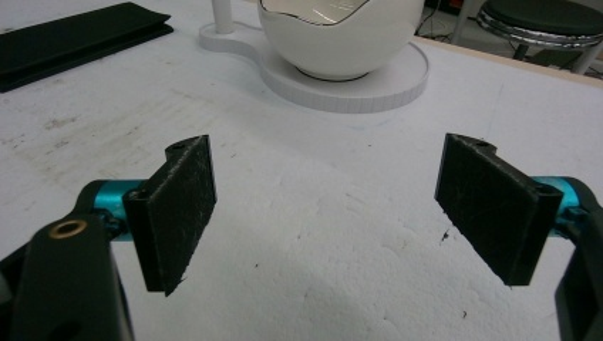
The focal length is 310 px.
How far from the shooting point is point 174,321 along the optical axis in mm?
136

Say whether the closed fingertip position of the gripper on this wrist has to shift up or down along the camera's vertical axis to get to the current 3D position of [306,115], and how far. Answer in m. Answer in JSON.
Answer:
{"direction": "up", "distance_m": 0.054}

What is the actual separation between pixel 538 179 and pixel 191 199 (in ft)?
0.328

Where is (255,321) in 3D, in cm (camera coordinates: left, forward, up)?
(2.0, 13.6, -6.7)

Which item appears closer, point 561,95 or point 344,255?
point 344,255

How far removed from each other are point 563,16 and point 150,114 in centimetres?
107.1

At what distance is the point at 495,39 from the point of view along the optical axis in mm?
2017

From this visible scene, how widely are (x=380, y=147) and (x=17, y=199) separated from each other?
235mm

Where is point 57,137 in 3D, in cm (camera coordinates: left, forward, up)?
(18.2, 22.9, 2.6)

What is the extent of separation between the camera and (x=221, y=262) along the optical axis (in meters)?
0.156

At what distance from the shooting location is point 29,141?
0.225m

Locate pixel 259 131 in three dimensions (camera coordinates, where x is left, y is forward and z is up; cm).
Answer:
(3.1, 23.7, 3.1)

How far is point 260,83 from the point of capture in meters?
0.292

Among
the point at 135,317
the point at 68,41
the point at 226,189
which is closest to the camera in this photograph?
the point at 135,317

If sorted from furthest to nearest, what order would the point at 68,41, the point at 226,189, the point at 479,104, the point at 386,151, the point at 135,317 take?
1. the point at 68,41
2. the point at 479,104
3. the point at 386,151
4. the point at 226,189
5. the point at 135,317

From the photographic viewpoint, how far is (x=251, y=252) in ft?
0.528

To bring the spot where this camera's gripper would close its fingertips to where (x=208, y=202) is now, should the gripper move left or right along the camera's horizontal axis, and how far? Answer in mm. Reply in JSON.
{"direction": "left", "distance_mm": 45}

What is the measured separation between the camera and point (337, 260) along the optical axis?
158mm

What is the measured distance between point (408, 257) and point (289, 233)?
6.4cm

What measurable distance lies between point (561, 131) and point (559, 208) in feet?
0.733

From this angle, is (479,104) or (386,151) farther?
(479,104)

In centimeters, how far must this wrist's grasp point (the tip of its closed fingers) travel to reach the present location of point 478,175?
4.9

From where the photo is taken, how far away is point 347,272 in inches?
6.02

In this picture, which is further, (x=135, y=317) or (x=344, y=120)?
(x=344, y=120)

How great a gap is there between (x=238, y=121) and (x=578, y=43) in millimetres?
970

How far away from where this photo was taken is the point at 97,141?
0.741ft

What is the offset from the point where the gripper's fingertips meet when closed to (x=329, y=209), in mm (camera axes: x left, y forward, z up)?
(-8, 70, -14)
